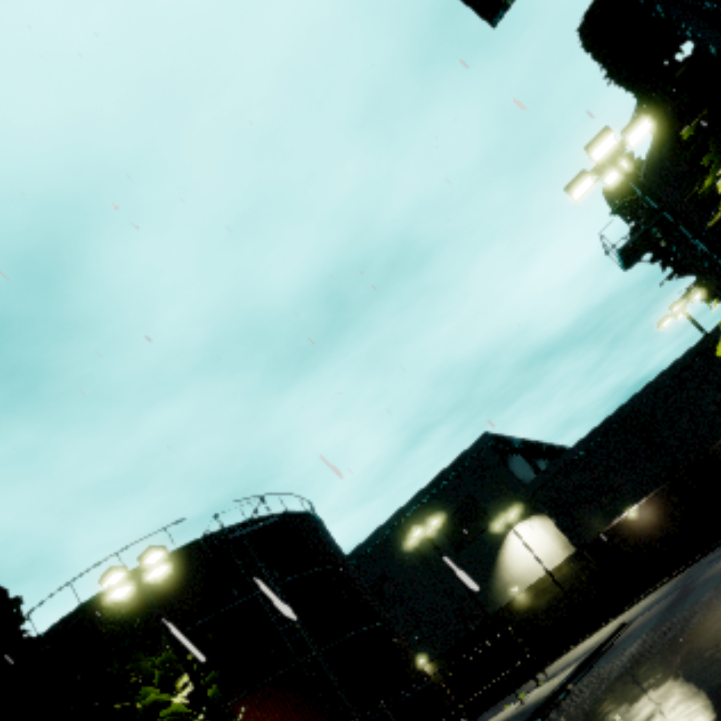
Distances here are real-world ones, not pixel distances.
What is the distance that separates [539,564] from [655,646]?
35.1m

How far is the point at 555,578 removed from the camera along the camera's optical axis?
53223 mm

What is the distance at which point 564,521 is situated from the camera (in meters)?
53.6

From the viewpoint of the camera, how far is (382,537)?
2337 inches

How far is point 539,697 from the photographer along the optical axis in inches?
1258

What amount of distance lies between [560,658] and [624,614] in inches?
237

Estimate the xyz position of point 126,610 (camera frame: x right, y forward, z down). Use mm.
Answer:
(-7992, 23646, 8643)

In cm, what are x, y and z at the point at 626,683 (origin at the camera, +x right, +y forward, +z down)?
(623, 1699, 771)

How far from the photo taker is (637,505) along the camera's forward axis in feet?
175

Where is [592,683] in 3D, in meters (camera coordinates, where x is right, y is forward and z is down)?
(7.11, 22.17, 10.10)

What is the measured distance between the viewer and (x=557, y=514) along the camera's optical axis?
53.9 meters

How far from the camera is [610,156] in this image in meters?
19.5

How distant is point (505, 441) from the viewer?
59.2 m

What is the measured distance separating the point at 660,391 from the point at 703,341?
4.26 m

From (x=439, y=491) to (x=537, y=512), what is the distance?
7.99m

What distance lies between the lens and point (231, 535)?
26827mm
